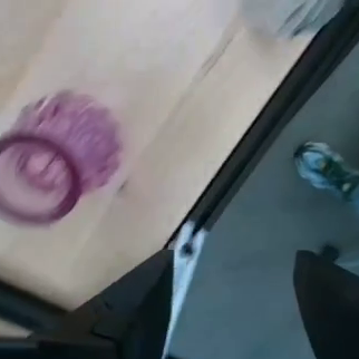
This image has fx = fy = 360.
What planar nudge makes the fingers point straight at the pink vase seen at [38, 167]? 3.0 in to the left, 0.8 in up
How far ahead of your fingertips is the pink vase seen at [38, 167], counting only the way the gripper faces? ~1.6 in
